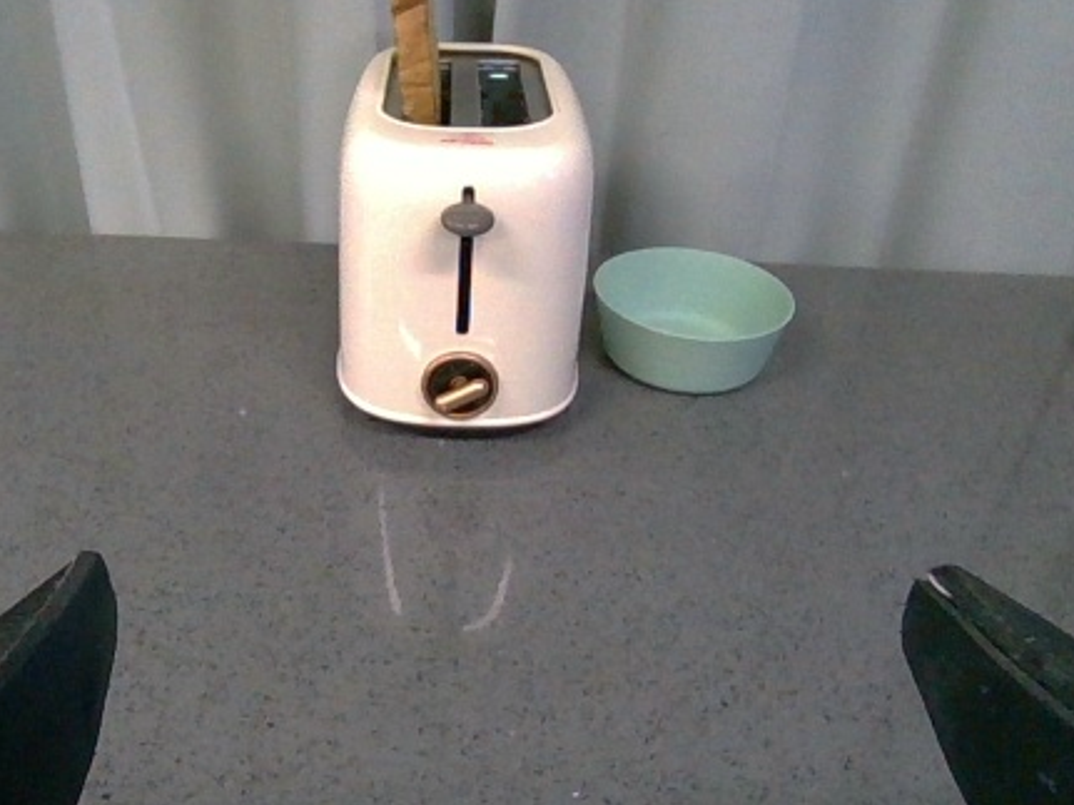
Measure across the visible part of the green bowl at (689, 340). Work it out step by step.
True span: about 11.7 cm
Opposite edges: (601, 320), (788, 320)
Apparent span = 788 - 601 = 187 px
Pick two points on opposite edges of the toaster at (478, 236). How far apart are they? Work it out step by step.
True span: about 12.1 cm
Opposite edges: (339, 234), (586, 238)
Apparent span = sqrt((586 - 339)^2 + (238 - 234)^2) = 247 px
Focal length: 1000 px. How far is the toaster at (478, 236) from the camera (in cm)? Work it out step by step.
Distance from the camera = focal length * true span / apparent span = 1000 * 12.1 / 247 = 49.0 cm
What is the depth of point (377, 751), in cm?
37.2
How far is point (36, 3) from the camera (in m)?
0.686
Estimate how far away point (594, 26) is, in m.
0.672
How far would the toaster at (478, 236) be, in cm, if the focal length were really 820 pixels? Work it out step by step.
Distance from the camera = focal length * true span / apparent span = 820 * 12.1 / 247 = 40.2 cm
